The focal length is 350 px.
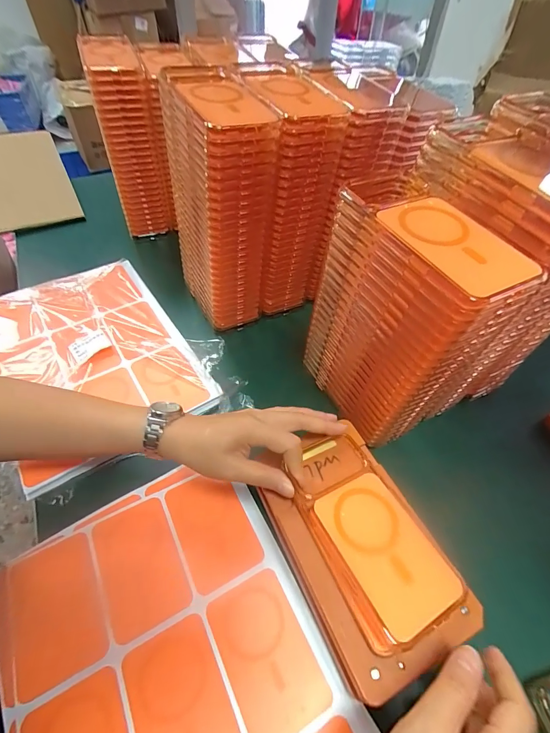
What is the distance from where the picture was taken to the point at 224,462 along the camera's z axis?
12.32 inches

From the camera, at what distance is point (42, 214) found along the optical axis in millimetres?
933

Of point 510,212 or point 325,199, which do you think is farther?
point 325,199

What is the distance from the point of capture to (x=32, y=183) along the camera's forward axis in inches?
35.27

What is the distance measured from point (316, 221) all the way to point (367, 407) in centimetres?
25.1

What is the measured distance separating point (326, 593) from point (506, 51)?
1.697 meters

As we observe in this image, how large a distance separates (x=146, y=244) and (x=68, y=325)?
276mm

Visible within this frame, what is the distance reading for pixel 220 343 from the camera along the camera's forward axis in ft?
1.658

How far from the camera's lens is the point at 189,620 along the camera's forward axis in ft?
1.024

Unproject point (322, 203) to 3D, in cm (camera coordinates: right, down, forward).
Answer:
(6.0, -20.6, 44.7)

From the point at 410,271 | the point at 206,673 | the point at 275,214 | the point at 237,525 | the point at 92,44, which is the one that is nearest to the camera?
the point at 410,271

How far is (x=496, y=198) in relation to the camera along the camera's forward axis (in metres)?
0.273

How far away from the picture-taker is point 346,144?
402mm

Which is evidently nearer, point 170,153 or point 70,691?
point 70,691

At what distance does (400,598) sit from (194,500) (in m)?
0.217

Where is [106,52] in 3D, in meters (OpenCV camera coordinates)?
(-0.275, -0.511, 0.575)

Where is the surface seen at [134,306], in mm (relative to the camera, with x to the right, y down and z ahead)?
(-218, -93, 550)

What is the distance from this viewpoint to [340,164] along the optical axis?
417mm

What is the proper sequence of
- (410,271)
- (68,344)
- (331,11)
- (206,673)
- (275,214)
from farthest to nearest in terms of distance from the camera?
(331,11)
(68,344)
(275,214)
(206,673)
(410,271)

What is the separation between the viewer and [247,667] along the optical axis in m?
0.300

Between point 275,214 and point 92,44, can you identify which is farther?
point 92,44

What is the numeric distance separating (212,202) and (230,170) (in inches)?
1.57

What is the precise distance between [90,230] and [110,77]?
0.309 meters
